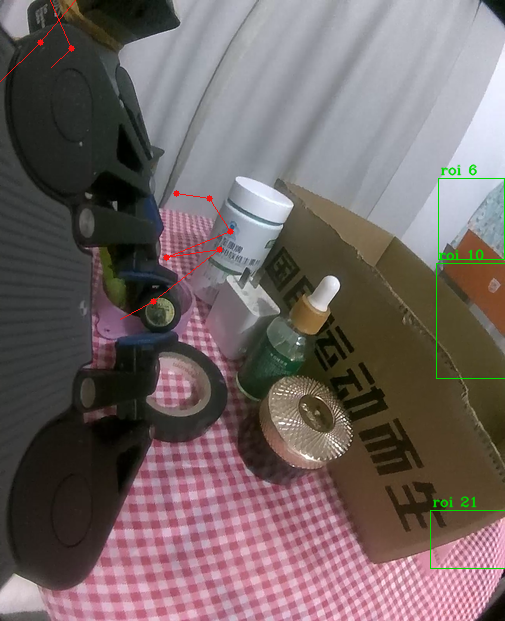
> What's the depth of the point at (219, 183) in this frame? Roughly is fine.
46 in
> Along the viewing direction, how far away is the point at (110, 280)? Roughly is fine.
7 in
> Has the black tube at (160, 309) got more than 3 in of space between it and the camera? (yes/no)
yes
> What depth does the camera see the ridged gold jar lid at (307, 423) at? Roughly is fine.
5 in
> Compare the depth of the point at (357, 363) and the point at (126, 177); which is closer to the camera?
the point at (126, 177)
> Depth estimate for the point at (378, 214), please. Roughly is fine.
53 in
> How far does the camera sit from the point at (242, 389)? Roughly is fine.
8 in
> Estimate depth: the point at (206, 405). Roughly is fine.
6 in
